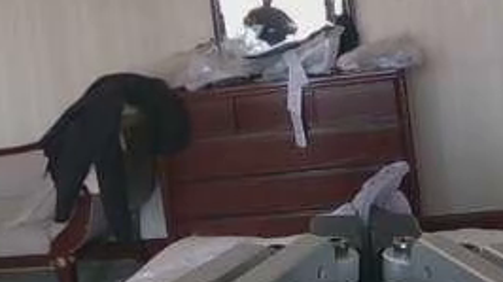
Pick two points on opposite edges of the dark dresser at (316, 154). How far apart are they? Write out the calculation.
True span ≈ 114.5 cm
Edge pixels: (163, 170), (414, 144)
Span in pixels = √((414 − 163)² + (170 − 144)²) = 252 px
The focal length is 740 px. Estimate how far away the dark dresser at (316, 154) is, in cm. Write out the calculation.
Depth = focal length × true span / span in pixels = 740 × 114.5 / 252 = 336.2 cm
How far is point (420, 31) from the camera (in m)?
3.660
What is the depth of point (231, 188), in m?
3.346
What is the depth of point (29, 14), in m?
3.964
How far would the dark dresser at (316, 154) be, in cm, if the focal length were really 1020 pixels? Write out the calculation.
Depth = focal length × true span / span in pixels = 1020 × 114.5 / 252 = 463.5 cm
